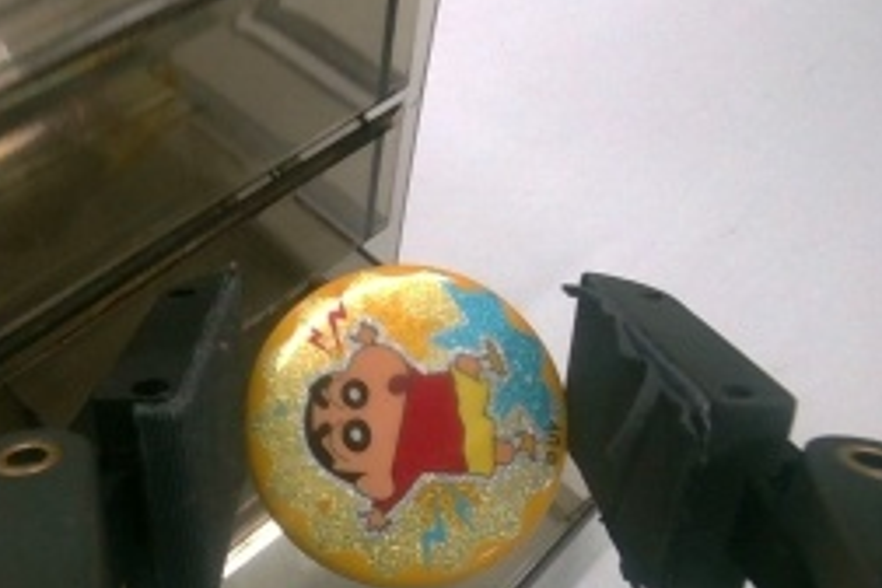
width (the round cartoon badge) (inches):
1.8
distance from camera to the round cartoon badge (inches):
4.1
